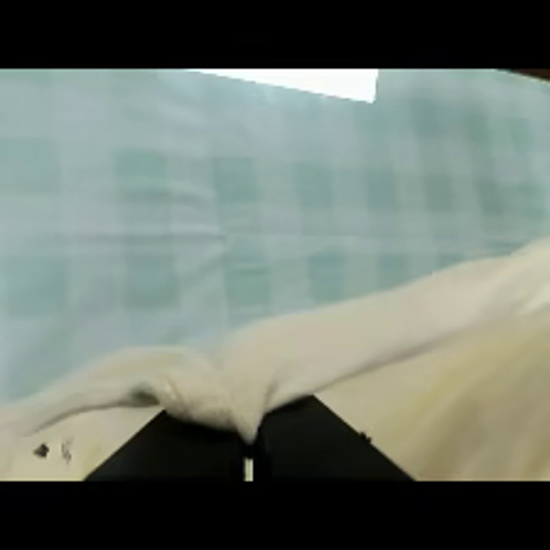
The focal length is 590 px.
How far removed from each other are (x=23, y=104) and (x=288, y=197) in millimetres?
214

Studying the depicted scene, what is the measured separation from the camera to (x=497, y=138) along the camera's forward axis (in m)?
0.659

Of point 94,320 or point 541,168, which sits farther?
point 541,168

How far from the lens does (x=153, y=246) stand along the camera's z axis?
1.386 feet

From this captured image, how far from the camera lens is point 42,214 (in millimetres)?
389

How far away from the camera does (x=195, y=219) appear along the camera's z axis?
1.459 ft

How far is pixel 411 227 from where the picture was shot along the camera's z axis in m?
0.562

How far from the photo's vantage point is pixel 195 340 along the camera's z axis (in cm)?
41.9

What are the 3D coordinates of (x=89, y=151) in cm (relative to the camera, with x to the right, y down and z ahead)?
(-11.8, -9.4, 41.6)

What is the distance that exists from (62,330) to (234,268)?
137 mm

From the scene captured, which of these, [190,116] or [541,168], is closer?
[190,116]

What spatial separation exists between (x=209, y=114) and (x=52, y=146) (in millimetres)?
130

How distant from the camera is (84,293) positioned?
389 millimetres

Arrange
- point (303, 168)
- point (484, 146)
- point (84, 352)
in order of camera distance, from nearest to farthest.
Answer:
point (84, 352) < point (303, 168) < point (484, 146)

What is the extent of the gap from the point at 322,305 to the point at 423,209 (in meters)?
0.169

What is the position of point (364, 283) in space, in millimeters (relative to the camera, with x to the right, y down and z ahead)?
(94, -1, 513)

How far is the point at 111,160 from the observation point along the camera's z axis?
423 mm

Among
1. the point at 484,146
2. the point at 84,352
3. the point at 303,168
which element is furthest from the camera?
the point at 484,146

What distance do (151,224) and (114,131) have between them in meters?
0.074

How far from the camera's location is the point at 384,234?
1.776 ft

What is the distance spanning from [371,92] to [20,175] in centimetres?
34.4

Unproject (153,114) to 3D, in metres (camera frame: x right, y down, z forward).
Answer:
(-0.078, -0.130, 0.448)
